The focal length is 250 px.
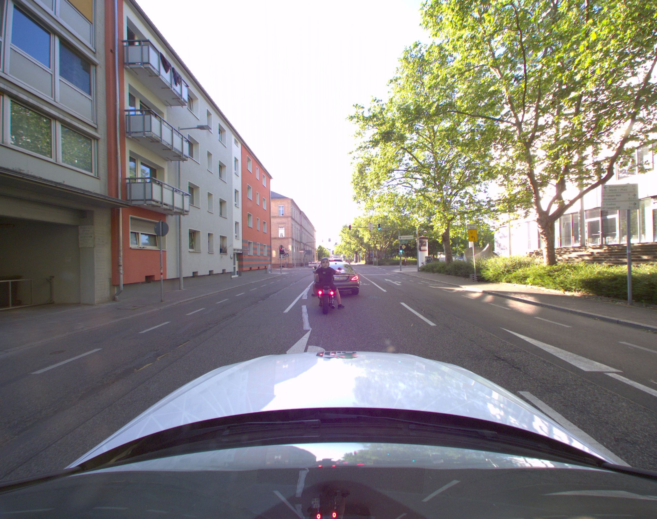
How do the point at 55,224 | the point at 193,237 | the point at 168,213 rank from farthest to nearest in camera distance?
the point at 193,237
the point at 168,213
the point at 55,224

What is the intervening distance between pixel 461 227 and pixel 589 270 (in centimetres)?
1332

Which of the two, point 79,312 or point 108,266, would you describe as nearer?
point 79,312

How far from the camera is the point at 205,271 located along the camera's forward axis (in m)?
16.0

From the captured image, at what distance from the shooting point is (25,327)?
603 centimetres

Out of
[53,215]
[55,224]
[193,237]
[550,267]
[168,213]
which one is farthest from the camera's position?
[193,237]

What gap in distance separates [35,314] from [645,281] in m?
17.9

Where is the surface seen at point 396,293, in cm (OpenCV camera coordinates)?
(279, 155, 1083)

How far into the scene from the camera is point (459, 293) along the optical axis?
1076 centimetres

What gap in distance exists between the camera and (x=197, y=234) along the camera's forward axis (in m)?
15.4

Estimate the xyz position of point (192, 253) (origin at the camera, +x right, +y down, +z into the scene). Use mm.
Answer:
(-8307, -282, 14535)

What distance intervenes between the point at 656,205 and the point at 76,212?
32.7m

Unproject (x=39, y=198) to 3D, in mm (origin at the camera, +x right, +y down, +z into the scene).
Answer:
(-8632, -1739, 7237)

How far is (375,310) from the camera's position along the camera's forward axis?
7.21m

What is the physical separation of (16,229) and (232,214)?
1180 cm

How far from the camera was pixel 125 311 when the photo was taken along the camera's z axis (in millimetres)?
8117

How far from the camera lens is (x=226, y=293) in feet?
41.0

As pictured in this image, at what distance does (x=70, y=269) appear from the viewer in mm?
9074

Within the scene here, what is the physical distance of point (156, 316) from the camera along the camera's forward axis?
7.46m

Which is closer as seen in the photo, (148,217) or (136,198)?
(136,198)

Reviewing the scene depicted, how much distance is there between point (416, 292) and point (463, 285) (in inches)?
159

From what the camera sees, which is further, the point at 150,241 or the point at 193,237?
the point at 193,237

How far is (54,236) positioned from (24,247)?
1.25 meters
